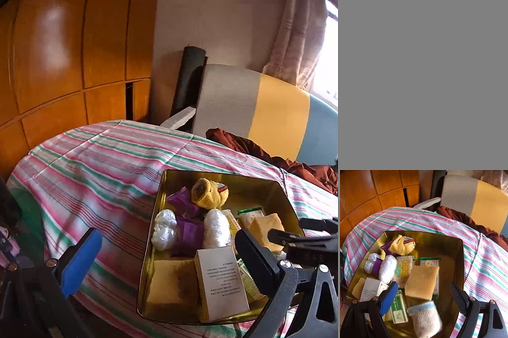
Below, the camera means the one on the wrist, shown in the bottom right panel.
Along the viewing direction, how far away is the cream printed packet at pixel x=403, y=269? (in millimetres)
The cream printed packet at pixel x=403, y=269 sits 196 mm from the camera.
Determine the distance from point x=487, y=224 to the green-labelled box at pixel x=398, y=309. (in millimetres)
Between point x=487, y=224 and the green-labelled box at pixel x=398, y=309, the distance is 945 mm.
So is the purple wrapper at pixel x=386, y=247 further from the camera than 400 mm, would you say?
No.
